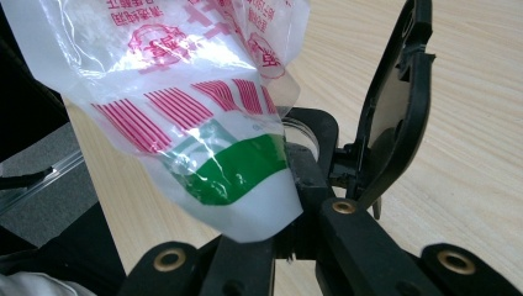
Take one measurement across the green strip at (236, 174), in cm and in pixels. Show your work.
Physical size ≈ 1.1 cm
Opposite edges: (224, 149), (245, 194)
Size in the image = √((245 - 224)² + (194 - 149)²) = 50 px
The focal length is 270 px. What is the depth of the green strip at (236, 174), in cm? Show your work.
Distance = focal length · physical size / size in the image = 270 · 1.1 / 50 = 5.9 cm
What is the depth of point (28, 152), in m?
1.348
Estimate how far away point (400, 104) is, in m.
0.081
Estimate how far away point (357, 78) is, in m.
0.289
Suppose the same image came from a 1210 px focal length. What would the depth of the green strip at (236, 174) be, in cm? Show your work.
Distance = focal length · physical size / size in the image = 1210 · 1.1 / 50 = 26.6 cm
